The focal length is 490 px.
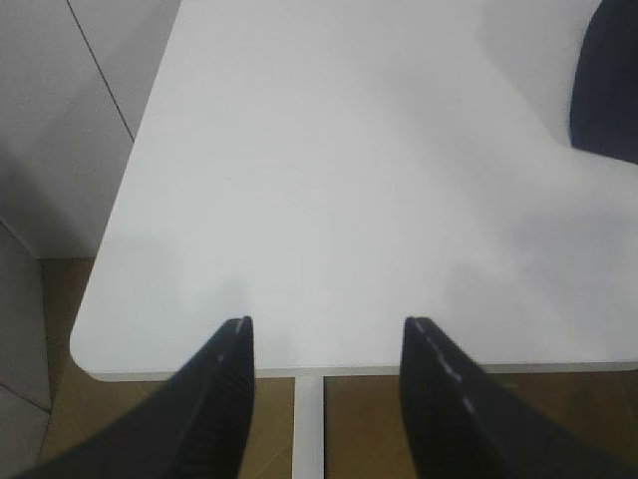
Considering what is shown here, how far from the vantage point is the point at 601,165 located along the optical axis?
415 millimetres

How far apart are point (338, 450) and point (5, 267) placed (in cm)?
86.0

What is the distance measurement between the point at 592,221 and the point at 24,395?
3.842ft

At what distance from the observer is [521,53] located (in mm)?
518

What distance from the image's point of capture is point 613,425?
1.041 metres

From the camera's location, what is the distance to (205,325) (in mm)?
343

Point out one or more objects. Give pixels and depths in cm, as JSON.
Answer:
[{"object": "table leg", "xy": [310, 430], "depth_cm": 98.4}]

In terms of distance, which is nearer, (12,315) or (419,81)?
(419,81)

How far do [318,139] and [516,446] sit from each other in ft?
1.318

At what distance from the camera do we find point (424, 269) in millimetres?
362

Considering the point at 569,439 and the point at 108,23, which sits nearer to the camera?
the point at 569,439

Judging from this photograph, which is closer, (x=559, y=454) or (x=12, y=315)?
(x=559, y=454)

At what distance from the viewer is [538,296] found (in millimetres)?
345

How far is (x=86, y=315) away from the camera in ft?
1.152

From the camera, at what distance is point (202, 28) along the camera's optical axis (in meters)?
0.592

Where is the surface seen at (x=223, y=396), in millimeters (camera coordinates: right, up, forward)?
(-17, -31, 89)

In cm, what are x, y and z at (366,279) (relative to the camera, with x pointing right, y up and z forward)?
(3.5, -4.1, 35.9)

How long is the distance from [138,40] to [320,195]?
0.538 meters
